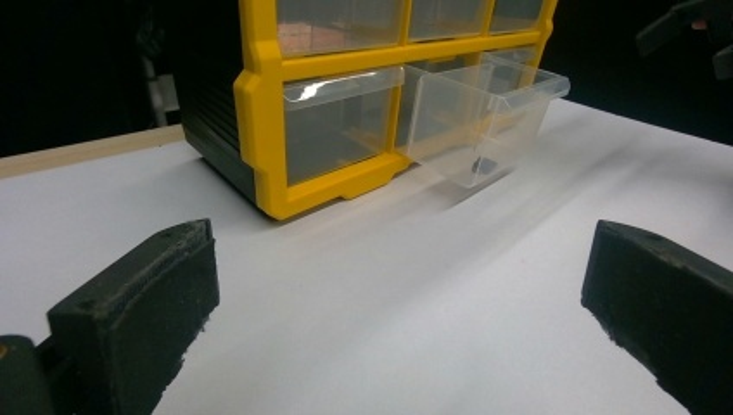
Operator: Next: pixel (225,280) or pixel (519,246), which is closer to the camera?
Robot: pixel (225,280)
Operator: How far is pixel (372,324) from me, looking through this camera?
Robot: 0.224 m
Operator: Distance between pixel (305,21) and pixel (519,246) please
Robot: 0.227 m
